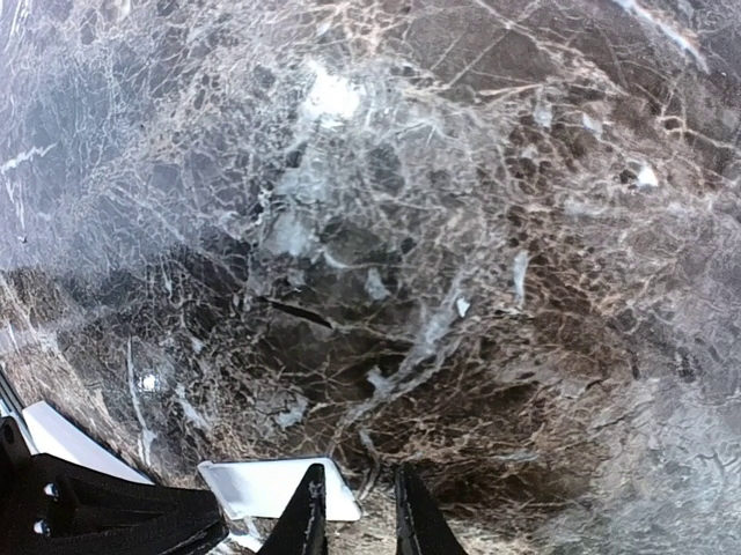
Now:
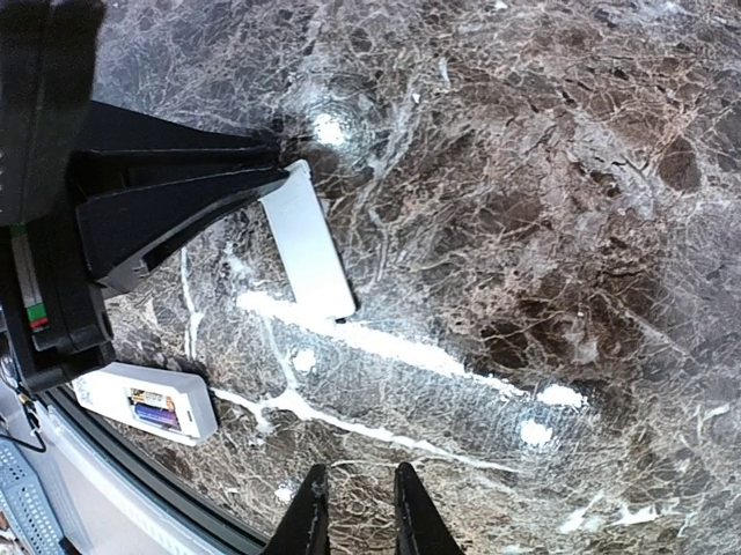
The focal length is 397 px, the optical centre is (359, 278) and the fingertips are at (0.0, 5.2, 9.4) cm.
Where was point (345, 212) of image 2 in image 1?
[328, 421]
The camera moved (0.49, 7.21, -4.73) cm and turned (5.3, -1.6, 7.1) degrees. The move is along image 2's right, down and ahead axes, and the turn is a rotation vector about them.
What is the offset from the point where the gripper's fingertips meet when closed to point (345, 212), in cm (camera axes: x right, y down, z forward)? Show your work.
Same point in image 1: (328, 421)
Lens distortion: small
With the camera's turn undone = (328, 421) rotated by (-5.3, 1.6, -7.1) degrees = (359, 466)
Disparity in y = 466 - 212 = 254 px
Pixels from centre = 466 - 278 = 188 px
Depth = (focal length × move down - pixels from centre × move ahead) / disparity = (397 × 7.21 - 188 × (-4.73)) / 254 = (2862.37 - (-889.24)) / 254 = 3751.61 / 254 = 14.8 cm
Right of the camera = (x - centre x) × depth / focal length = (345 - 359) × 14.8 / 397 = -0.5 cm
Down from the camera = (y - centre y) × depth / focal length = (212 - 278) × 14.8 / 397 = -2.5 cm
From the fingertips = (right, down, depth) - fingertips = (-0.5, -2.5, 14.8) - (0.0, 5.2, 9.4) = (-0.5, -7.7, 5.4) cm
Would closing now pinch that exact spot? no
